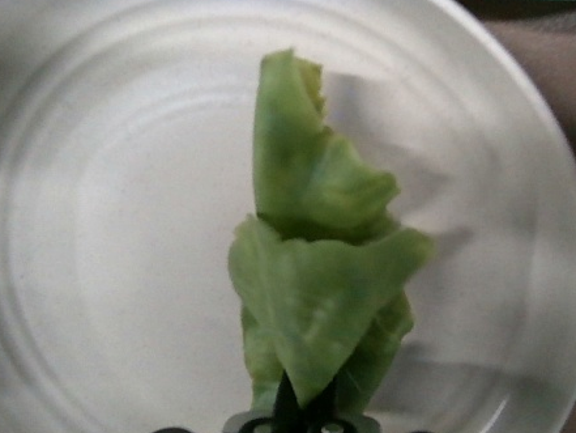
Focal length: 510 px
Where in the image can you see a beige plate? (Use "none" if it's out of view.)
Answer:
(x=77, y=224)
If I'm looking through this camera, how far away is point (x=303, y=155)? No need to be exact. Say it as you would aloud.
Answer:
one hundred twenty-six millimetres
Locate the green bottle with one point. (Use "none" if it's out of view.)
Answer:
none
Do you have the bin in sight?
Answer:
no
